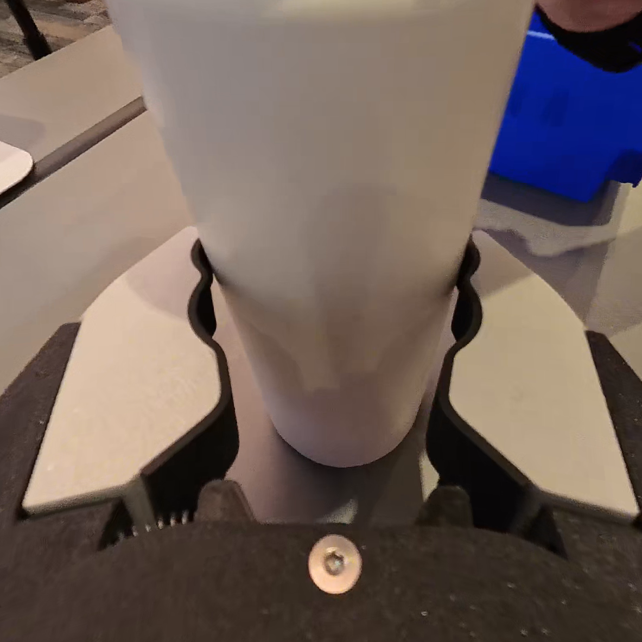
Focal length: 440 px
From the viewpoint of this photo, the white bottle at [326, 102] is 56 mm away.
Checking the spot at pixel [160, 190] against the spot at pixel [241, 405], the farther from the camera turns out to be the spot at pixel [160, 190].
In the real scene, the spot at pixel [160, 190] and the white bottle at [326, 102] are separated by 283 mm, point to point.
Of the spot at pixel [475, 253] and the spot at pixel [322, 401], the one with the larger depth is the spot at pixel [322, 401].
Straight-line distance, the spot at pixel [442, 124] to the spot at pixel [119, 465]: 69 mm.
